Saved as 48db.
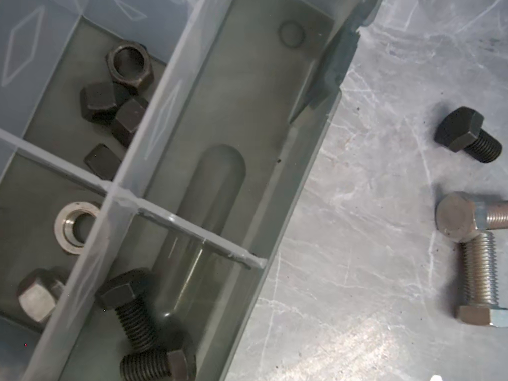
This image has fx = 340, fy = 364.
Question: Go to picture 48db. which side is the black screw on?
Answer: right

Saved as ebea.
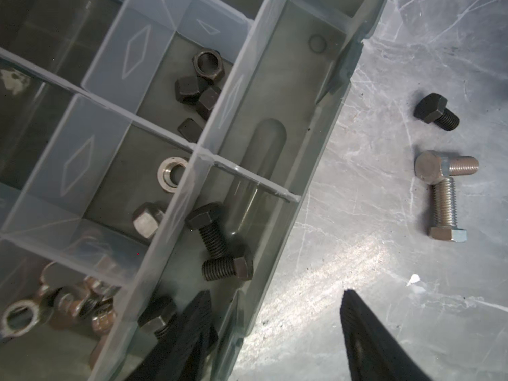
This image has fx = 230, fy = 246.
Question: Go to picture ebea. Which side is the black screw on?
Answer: right

